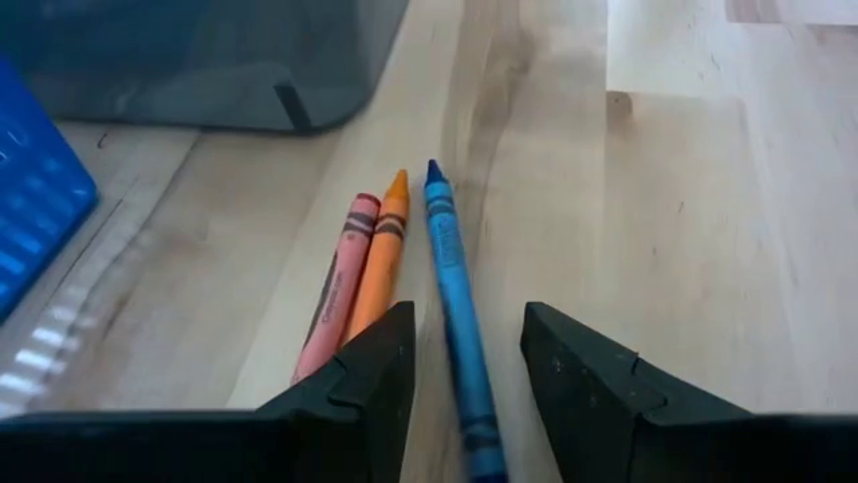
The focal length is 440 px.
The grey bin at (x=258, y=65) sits 4 inches from the gripper's fingertips.
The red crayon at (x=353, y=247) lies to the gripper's left.
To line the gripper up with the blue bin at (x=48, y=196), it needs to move 5 inches to the left.
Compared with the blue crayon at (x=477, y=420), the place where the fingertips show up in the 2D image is higher.
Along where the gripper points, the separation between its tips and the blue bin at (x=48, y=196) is 1 inch.
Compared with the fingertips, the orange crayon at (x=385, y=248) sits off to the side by 1 inch to the left.
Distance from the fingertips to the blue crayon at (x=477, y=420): 1 inch.
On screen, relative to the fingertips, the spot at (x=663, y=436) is lower.
